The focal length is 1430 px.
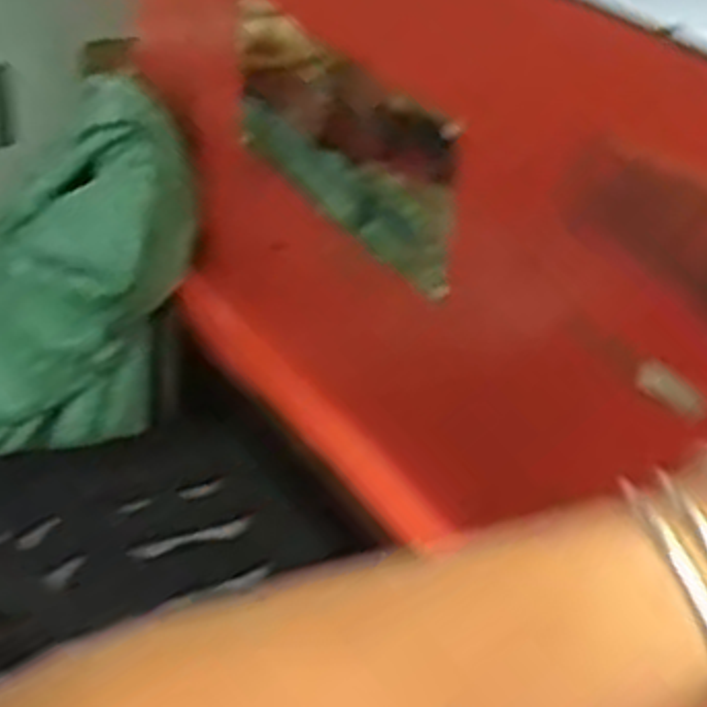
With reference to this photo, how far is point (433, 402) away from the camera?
3.784ft

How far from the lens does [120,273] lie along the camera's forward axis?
1014mm

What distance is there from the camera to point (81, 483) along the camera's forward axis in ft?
3.23

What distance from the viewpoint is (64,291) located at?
100.0cm

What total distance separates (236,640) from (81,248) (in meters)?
0.71

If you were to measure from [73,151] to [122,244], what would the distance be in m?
0.09

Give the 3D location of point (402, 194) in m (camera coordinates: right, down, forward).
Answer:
(0.037, -0.116, 1.068)

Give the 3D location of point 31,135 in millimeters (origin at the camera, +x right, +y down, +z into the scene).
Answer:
(-331, -223, 1513)

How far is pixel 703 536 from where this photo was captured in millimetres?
332

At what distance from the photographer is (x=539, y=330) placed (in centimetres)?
111.9

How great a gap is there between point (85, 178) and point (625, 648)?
0.80 m

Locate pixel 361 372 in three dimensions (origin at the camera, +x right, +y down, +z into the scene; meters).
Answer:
(0.007, 0.015, 1.132)

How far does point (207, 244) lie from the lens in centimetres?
103.9

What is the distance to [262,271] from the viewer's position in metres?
1.06

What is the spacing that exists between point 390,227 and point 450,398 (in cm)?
16.1

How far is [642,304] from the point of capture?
3.577ft

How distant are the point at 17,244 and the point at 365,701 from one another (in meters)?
0.74
